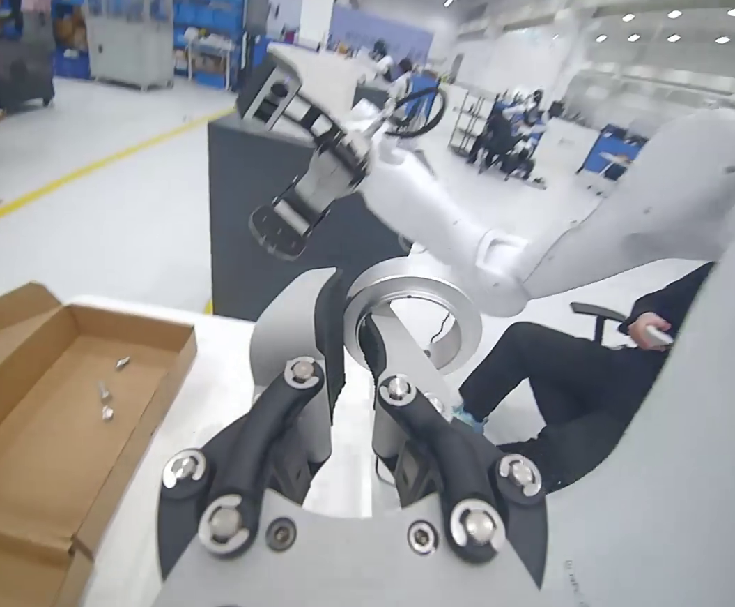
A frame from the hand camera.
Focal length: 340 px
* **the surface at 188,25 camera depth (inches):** 185.0
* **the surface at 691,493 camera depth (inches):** 8.3
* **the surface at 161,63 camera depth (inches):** 184.9
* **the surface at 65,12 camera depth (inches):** 161.0
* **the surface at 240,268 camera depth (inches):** 51.0
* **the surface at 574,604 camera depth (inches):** 10.5
